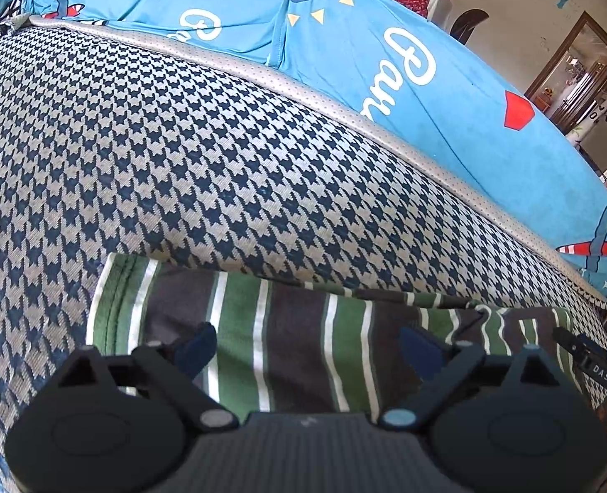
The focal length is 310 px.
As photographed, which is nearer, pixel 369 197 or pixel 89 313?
pixel 89 313

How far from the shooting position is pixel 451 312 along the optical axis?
233 mm

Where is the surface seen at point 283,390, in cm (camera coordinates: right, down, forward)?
(-1.2, 8.7, 17.2)

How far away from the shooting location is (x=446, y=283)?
28.0 centimetres

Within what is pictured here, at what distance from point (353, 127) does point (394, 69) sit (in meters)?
0.102

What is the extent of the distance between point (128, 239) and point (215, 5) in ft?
1.210

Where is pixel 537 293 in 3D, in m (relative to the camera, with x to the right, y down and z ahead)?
(0.322, 0.063, 0.333)

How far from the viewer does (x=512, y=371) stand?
0.065m

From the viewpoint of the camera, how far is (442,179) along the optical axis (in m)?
0.379

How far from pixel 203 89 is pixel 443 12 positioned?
72.33 inches

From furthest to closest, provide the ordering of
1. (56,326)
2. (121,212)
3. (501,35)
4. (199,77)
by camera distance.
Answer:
1. (501,35)
2. (199,77)
3. (121,212)
4. (56,326)

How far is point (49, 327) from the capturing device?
14.2cm

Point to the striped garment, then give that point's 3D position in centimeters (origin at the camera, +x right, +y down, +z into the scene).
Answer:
(301, 342), at (-0.2, 6.2, 19.4)

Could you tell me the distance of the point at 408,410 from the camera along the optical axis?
5.8cm

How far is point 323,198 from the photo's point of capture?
0.282 metres

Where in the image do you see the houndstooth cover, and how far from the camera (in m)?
(176, 155), 0.255 m

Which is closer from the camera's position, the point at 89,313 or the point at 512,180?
the point at 89,313

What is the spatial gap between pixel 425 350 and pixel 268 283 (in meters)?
0.120

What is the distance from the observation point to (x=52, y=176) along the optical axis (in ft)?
0.657

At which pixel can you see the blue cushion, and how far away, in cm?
(446,105), 35.4 cm
